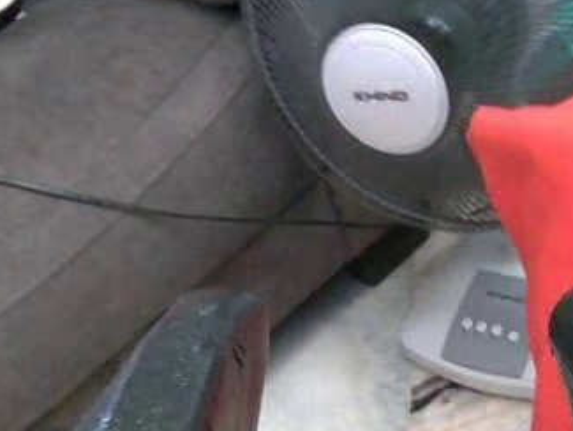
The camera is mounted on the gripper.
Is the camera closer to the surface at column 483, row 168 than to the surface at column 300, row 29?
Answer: yes
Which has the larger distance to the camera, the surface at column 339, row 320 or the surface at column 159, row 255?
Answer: Comparing the surface at column 159, row 255 and the surface at column 339, row 320, the more distant object is the surface at column 339, row 320.
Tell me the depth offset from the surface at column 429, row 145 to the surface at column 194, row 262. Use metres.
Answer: Subtracting the depth of the surface at column 429, row 145 from that of the surface at column 194, row 262 gives 0.156 metres.
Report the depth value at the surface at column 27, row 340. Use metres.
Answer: From the lens, the surface at column 27, row 340 is about 0.595 metres away.
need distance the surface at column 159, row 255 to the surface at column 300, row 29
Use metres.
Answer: The segment joining the surface at column 159, row 255 and the surface at column 300, row 29 has a length of 0.231 metres.
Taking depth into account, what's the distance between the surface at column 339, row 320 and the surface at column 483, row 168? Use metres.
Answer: The direct distance between the surface at column 339, row 320 and the surface at column 483, row 168 works out to 0.559 metres.
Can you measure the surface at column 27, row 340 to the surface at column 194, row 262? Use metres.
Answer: Taking depth into account, the surface at column 27, row 340 and the surface at column 194, row 262 are 0.156 metres apart.
